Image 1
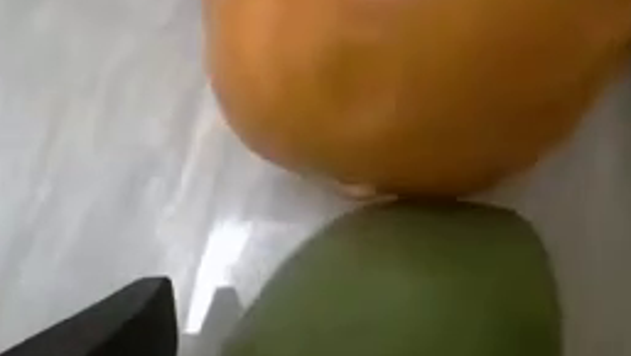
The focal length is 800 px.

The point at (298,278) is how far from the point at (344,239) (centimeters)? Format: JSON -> {"answer_cm": 0.8}
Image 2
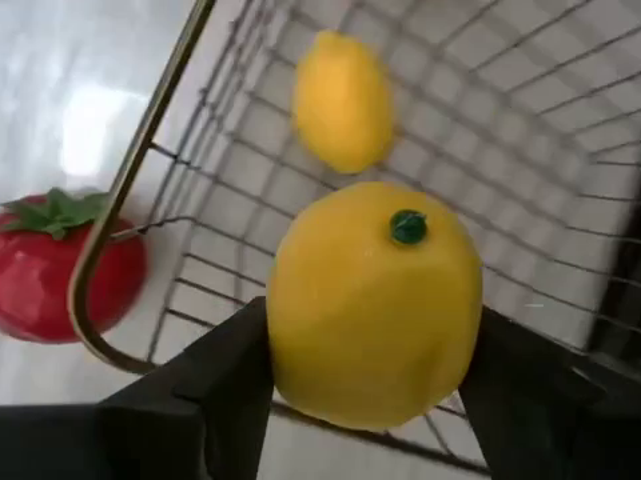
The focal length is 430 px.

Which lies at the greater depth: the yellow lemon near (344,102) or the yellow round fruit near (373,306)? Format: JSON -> {"answer": "yellow lemon"}
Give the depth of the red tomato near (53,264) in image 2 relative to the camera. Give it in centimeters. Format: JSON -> {"answer_cm": 16.8}
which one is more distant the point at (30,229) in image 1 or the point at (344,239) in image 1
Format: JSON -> {"answer": "point at (30,229) in image 1"}
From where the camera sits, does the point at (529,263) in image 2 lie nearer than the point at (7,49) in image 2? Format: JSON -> {"answer": false}
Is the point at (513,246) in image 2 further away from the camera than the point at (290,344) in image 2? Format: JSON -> {"answer": true}
